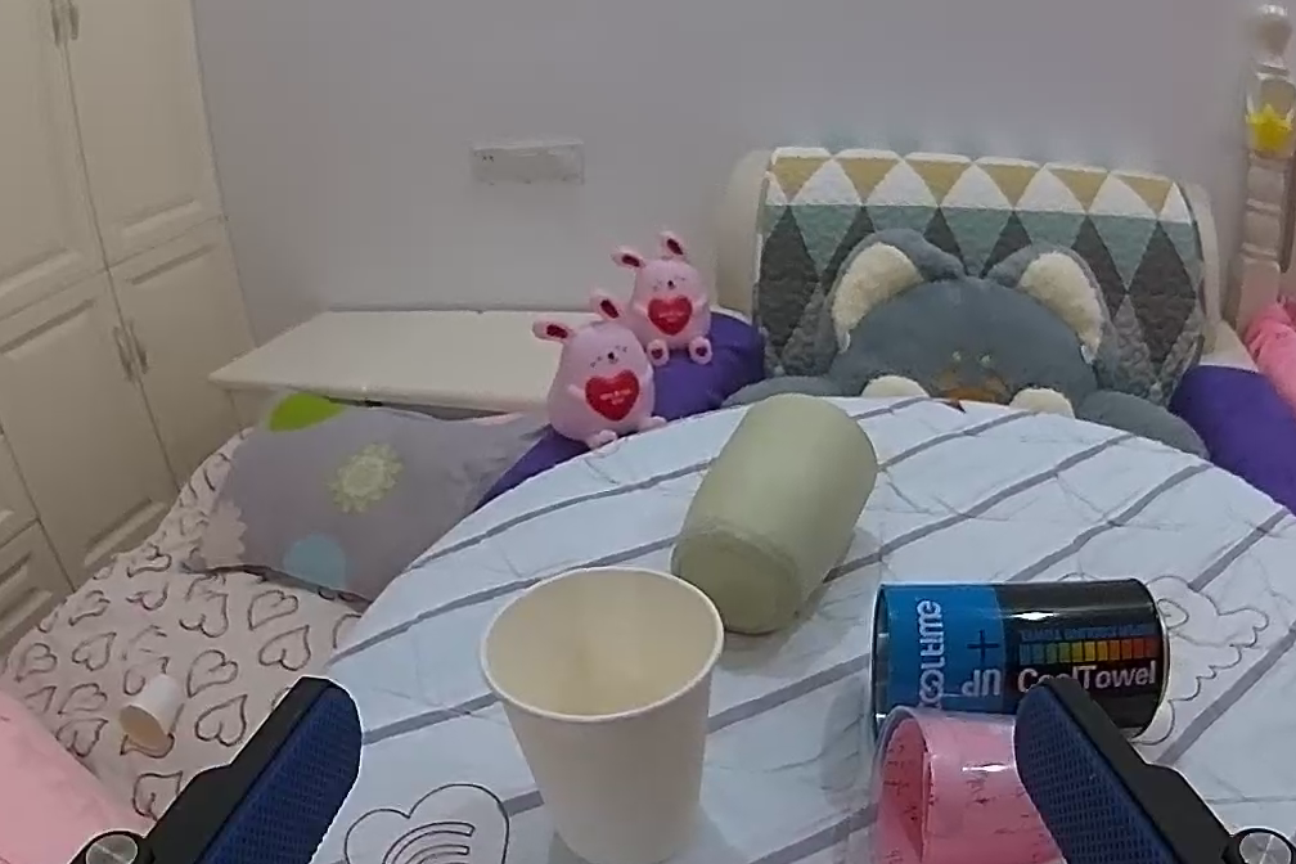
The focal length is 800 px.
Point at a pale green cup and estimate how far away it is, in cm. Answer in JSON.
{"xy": [774, 530], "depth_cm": 33.0}
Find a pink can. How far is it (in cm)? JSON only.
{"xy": [958, 819], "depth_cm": 19.5}
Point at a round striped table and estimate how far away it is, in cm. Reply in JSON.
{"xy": [1279, 588], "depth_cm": 32.5}
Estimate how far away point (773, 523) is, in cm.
33.2
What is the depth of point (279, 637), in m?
0.994
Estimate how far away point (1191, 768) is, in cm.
24.5
